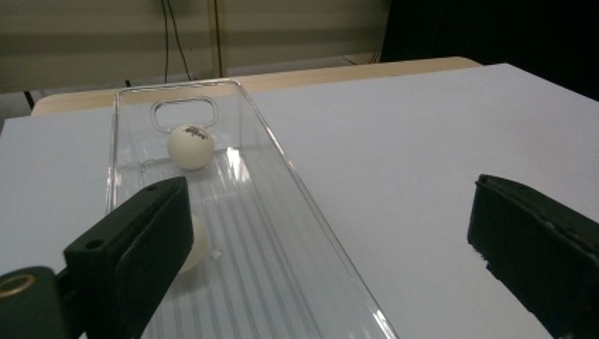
[request] What's the white ball at [190, 144]'s width? Tell me briefly.
[reply] Just about 3.9 cm.
